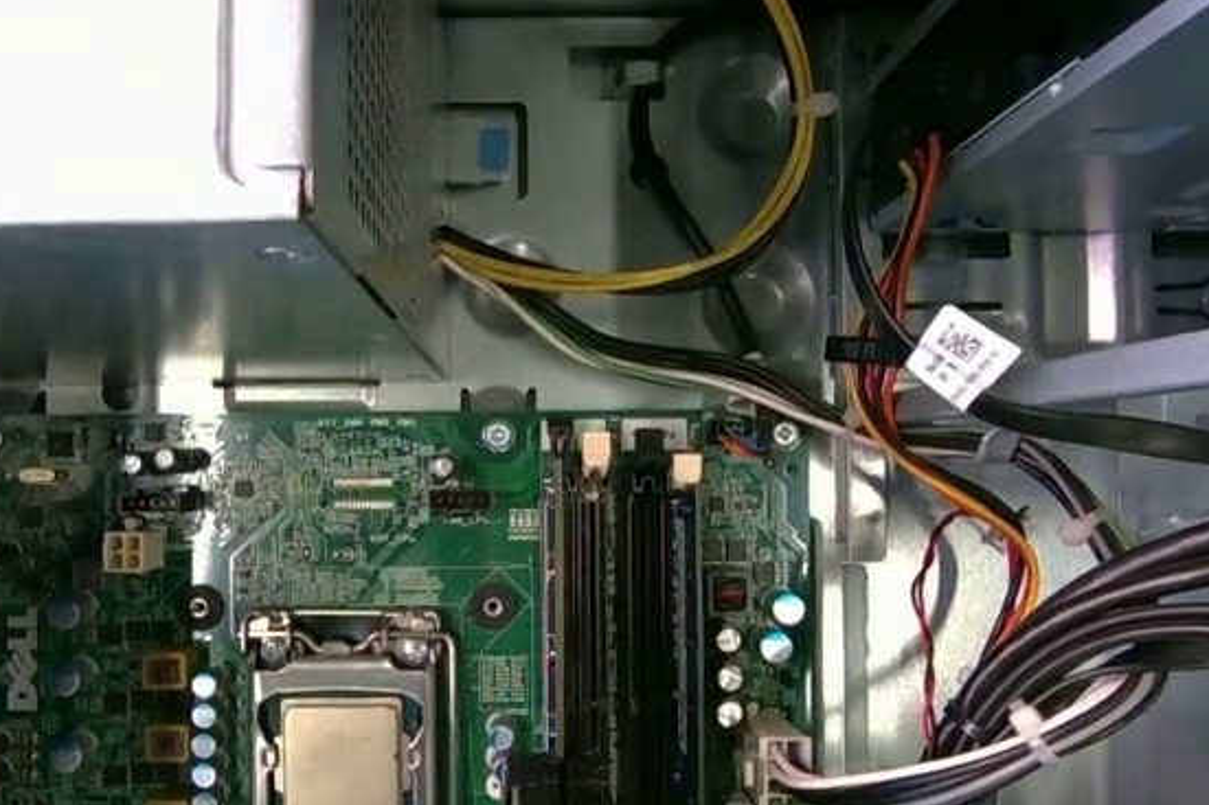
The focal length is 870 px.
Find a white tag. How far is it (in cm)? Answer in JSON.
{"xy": [962, 356], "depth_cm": 14.0}
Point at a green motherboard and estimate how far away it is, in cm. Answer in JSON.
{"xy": [196, 659], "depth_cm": 21.8}
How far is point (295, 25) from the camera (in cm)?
8.1
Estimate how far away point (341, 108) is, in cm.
9.5
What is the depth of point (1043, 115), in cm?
15.1
